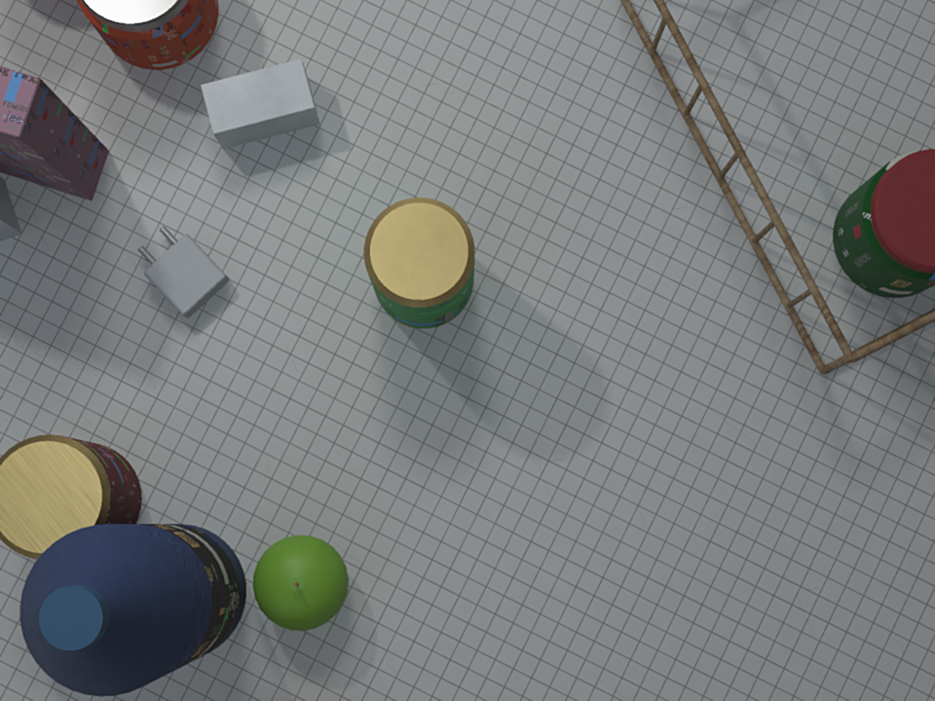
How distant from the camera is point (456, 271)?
1020 mm

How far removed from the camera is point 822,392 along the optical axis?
3.727ft

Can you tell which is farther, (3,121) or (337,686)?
(337,686)

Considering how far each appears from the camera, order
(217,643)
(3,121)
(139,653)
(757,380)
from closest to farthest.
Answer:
(139,653) < (3,121) < (217,643) < (757,380)

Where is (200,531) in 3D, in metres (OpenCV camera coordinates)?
(-0.168, 0.113, 1.086)

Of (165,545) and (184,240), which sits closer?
(165,545)

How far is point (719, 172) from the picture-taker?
3.753 feet

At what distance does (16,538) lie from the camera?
1.016 m

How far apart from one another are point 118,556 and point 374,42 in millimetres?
440

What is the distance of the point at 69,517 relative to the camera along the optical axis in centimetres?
101.7

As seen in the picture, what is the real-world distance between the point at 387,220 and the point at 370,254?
23 millimetres

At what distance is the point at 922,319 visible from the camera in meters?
1.052

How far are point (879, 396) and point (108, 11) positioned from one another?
0.551 m

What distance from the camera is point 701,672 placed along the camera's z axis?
3.668 feet

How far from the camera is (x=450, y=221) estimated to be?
102.3 cm

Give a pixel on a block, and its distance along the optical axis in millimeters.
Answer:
[260,104], 1107 millimeters

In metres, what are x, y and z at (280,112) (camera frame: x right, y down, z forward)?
(-0.120, -0.152, 1.107)

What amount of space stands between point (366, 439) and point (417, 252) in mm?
165
